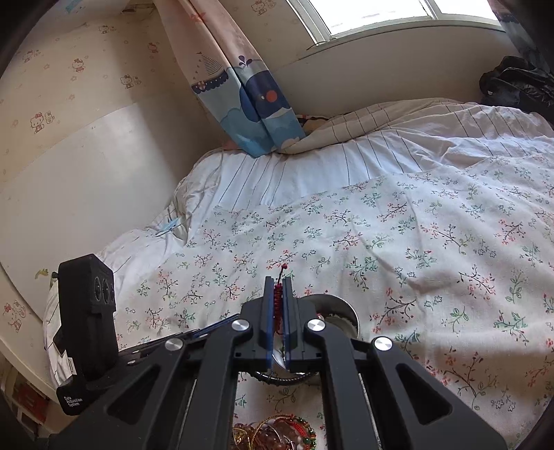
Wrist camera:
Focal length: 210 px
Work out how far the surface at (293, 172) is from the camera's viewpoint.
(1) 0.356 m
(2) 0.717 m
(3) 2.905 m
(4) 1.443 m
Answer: 2
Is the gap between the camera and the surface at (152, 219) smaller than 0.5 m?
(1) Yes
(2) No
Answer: 2
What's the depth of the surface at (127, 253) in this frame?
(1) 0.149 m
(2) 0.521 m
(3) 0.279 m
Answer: 2
